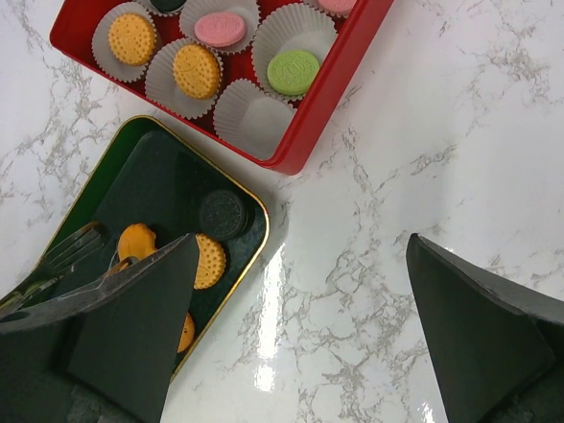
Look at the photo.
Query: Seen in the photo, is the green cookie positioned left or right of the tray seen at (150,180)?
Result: right
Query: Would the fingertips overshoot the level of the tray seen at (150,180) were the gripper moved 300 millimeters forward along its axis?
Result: Yep.
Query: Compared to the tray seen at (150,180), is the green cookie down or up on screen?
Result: up
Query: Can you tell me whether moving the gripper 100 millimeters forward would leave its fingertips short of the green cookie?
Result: Yep.
